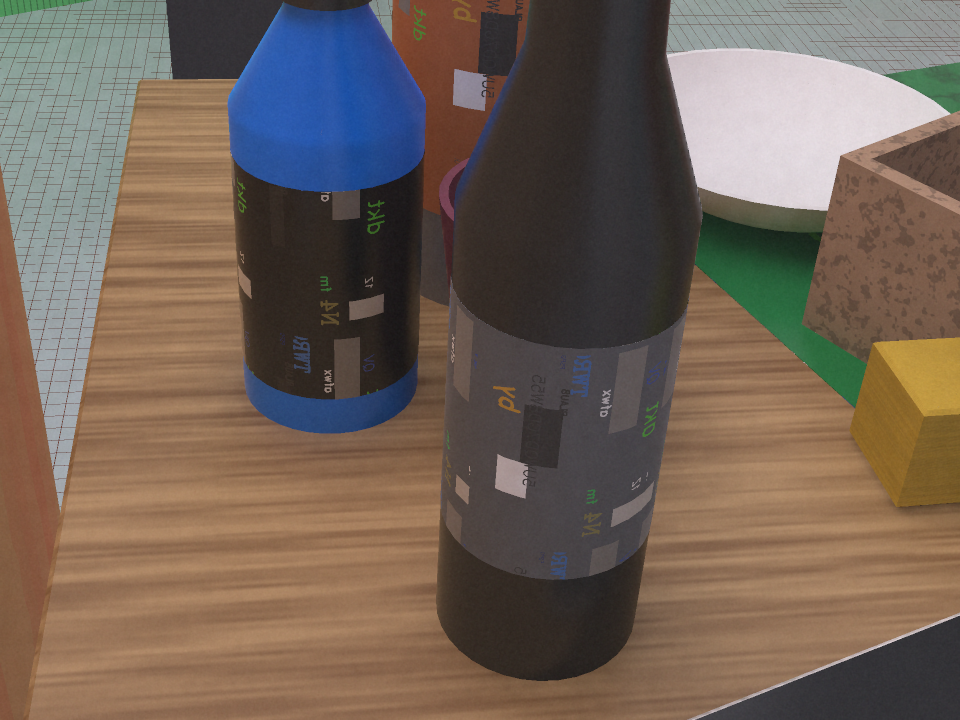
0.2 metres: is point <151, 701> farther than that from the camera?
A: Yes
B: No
A
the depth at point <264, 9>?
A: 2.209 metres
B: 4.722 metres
A
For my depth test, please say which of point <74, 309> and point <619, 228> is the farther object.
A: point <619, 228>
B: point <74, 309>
B
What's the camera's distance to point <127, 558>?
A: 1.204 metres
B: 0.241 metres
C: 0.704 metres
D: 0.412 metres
D
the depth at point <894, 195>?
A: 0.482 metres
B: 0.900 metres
A
